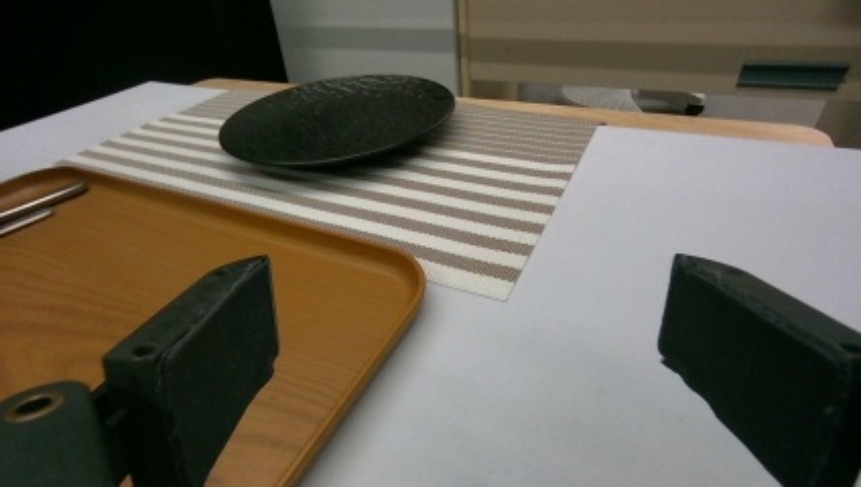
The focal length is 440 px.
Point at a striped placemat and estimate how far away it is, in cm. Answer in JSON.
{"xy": [453, 199], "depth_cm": 29.9}
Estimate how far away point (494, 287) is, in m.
0.228
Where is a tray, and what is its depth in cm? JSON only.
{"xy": [96, 264], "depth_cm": 26.6}
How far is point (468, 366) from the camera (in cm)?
18.9
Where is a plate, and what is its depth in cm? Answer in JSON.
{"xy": [336, 120], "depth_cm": 41.3}
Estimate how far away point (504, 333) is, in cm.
20.2
